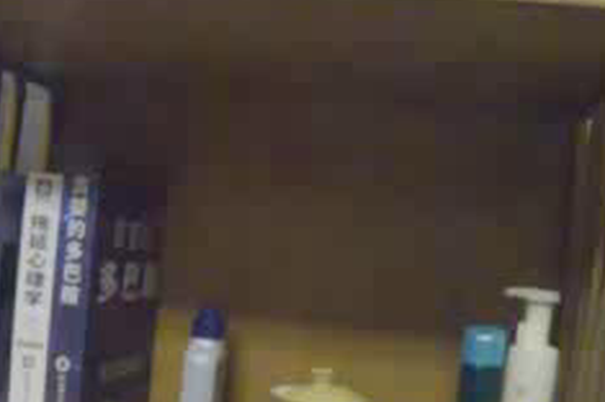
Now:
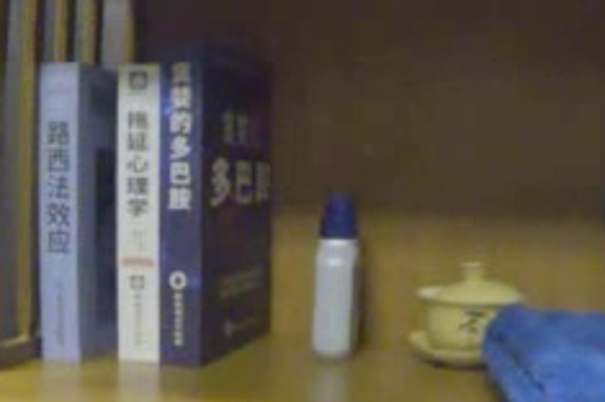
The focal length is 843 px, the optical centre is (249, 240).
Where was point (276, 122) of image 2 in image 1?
[168, 226]
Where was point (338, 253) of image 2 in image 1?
[205, 351]
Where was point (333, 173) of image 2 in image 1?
[212, 277]
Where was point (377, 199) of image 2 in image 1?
[248, 305]
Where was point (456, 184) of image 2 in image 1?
[318, 292]
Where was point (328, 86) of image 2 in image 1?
[215, 196]
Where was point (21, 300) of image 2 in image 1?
out of view
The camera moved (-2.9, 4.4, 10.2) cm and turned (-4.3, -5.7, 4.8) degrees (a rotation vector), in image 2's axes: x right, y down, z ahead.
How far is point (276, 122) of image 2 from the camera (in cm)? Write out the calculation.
Same point in image 1: (168, 226)
Lens distortion: too large to triangulate
Depth ~ 76.8 cm
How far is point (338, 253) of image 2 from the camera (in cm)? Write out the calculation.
Same point in image 1: (205, 351)
Lens distortion: too large to triangulate
Depth ~ 65.1 cm
